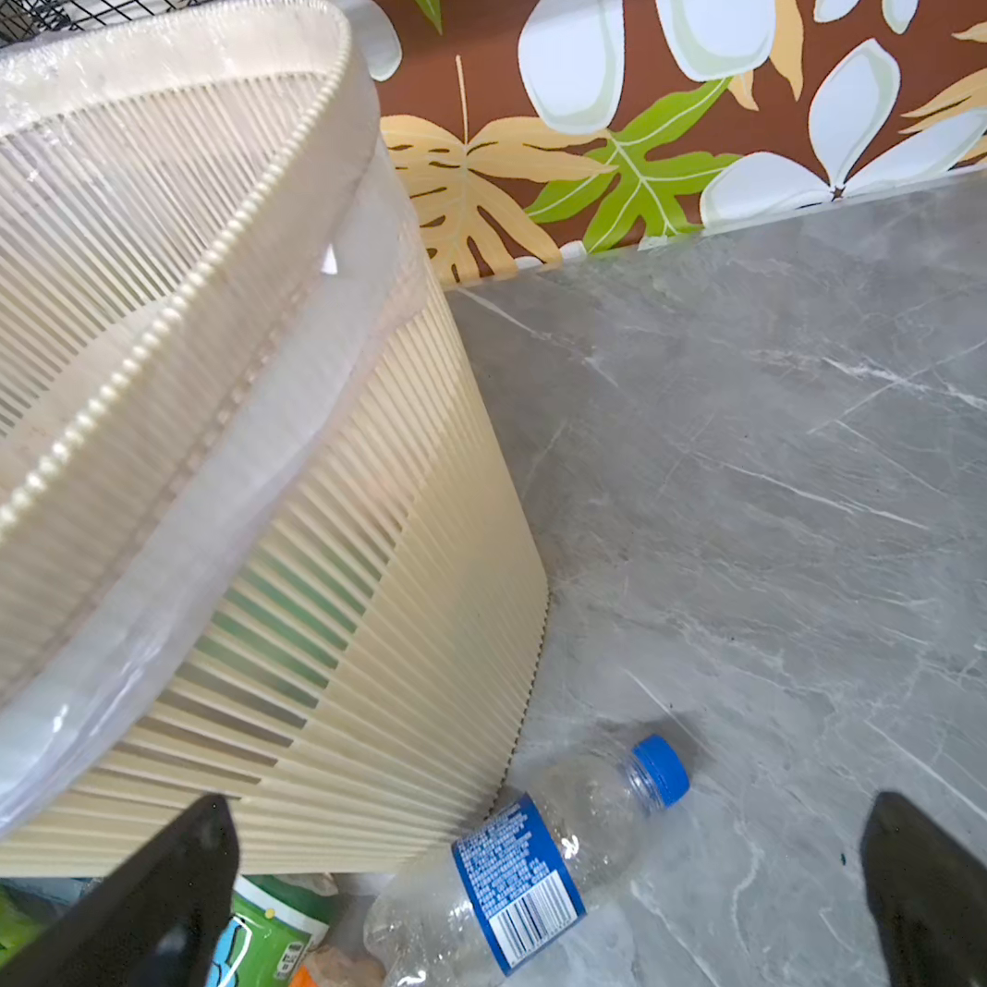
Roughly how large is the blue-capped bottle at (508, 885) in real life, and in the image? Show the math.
Actual span ≈ 15.4 cm
Endpoints: (386, 970), (683, 766)
Apparent span = √((683 − 386)² + (970 − 766)²) = 360 px
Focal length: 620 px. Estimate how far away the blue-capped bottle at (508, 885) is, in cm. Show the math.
Distance from the camera = focal length × actual span / apparent span = 620 × 15.4 / 360 = 26.5 cm
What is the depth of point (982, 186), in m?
0.490
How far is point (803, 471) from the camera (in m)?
0.399
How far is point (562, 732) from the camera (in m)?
0.354
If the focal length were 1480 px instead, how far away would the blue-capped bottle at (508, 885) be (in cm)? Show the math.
Distance from the camera = focal length × actual span / apparent span = 1480 × 15.4 / 360 = 63.3 cm
